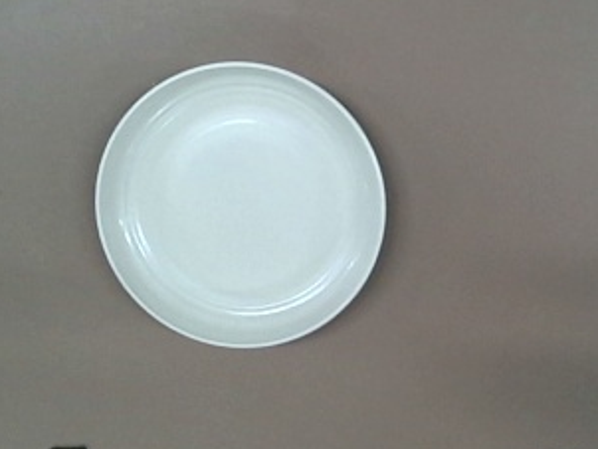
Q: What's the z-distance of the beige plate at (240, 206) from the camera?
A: 0.551 meters.
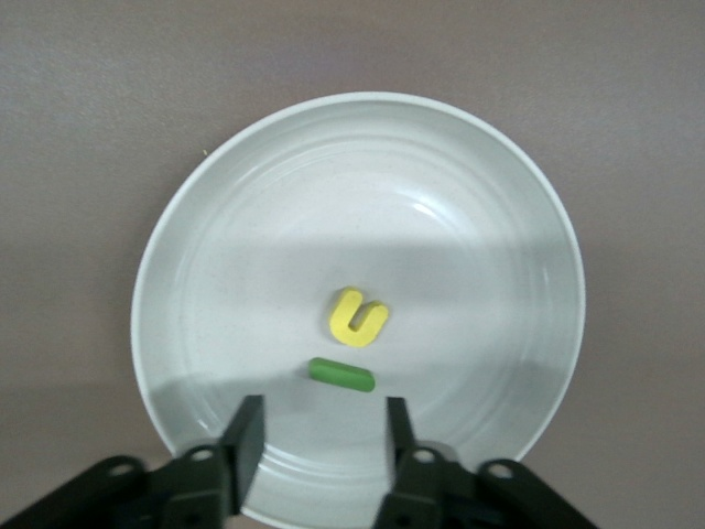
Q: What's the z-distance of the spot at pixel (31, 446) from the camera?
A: 0.191 meters.
